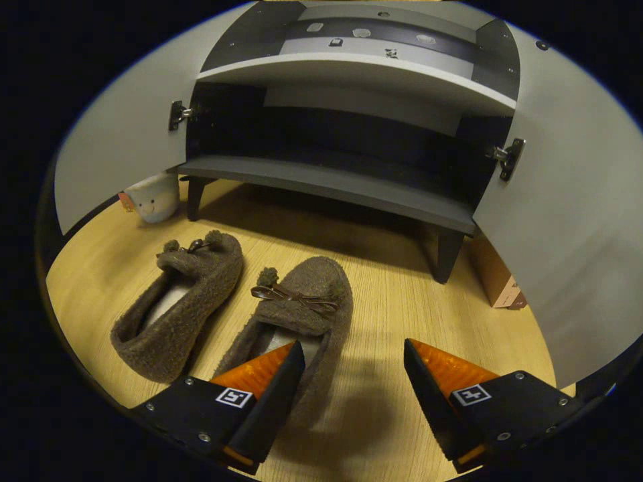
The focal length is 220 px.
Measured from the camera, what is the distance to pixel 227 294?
0.219 meters

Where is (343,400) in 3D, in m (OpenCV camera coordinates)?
(0.014, 0.169, 0.147)

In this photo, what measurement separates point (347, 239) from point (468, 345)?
27.3cm

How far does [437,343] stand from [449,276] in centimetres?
15.2

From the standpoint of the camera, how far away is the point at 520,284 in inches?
4.64

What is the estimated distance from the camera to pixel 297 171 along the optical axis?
28.3cm

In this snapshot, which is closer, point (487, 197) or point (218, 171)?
point (487, 197)

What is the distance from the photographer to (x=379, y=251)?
352mm

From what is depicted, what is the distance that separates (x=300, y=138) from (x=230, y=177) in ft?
1.120

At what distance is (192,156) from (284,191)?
0.820ft

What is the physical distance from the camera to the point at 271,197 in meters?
0.477

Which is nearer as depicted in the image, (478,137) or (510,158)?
(510,158)

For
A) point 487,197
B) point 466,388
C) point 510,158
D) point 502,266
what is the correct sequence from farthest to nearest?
point 502,266, point 487,197, point 510,158, point 466,388

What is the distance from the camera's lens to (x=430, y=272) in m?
0.314

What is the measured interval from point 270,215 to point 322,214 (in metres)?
0.104

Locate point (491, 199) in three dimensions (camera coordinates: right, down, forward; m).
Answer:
(0.192, -0.057, 0.185)

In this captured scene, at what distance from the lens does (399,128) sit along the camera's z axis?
0.436m

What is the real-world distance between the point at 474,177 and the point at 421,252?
7.29 inches

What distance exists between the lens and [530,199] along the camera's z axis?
11.7cm

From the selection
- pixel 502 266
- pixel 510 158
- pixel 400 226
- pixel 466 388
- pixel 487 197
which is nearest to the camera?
pixel 466 388

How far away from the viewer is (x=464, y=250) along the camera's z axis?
380mm

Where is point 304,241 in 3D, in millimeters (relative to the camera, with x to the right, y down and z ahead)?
(-28, 1, 354)
